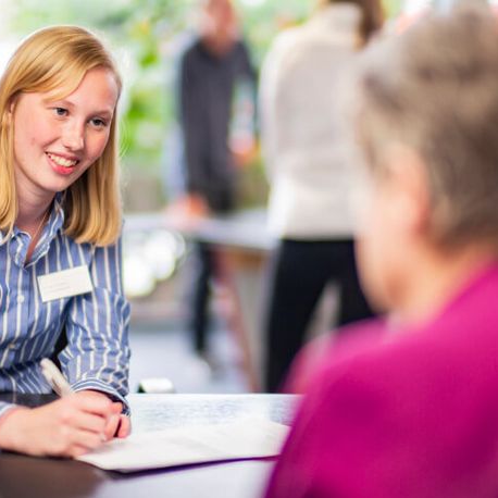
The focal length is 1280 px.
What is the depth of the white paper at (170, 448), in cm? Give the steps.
Endpoints: (77, 457), (287, 435)
Physical span ≈ 29.3 cm
Span in the image = √((287 − 77)² + (457 − 435)²) = 211 px
Distance from the camera = focal length × physical span ÷ span in the image = 1280 × 29.3 ÷ 211 = 177.7 cm
